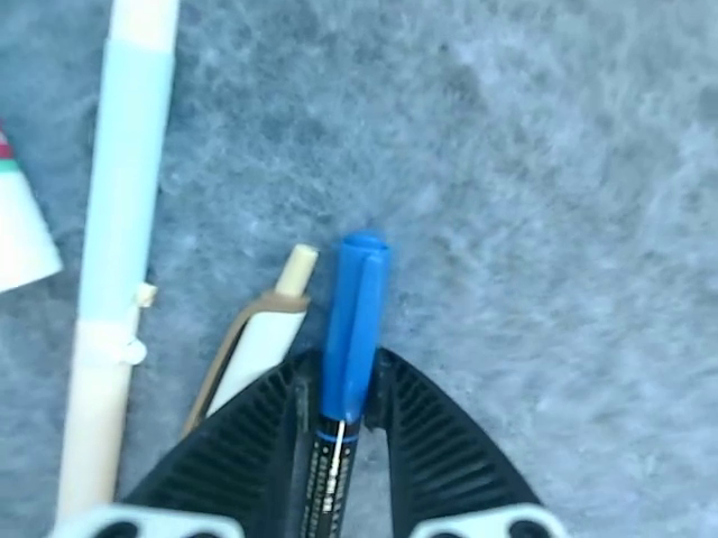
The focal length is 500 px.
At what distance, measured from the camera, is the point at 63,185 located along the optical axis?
0.365 ft

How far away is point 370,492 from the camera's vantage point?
12.8cm

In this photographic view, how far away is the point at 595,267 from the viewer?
0.373 feet

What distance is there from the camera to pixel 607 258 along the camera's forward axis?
113 millimetres

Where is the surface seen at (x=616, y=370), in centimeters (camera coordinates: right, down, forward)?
(5.7, 2.4, 12.0)

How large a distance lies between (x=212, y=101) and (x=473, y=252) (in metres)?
0.065

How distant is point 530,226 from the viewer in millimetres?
112

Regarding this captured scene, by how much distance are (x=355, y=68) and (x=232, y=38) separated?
25 mm

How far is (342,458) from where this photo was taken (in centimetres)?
11.3

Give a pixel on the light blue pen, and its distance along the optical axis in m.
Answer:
(118,224), 0.104 m

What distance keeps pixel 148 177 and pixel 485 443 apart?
84 millimetres

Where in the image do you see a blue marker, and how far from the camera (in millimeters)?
(353, 315), 105 millimeters

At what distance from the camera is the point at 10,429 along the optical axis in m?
0.126

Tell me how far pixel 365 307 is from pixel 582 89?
0.064 metres

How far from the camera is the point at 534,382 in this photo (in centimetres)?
12.0

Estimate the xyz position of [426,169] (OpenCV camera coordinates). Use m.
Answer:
(0.012, -0.021, 0.109)
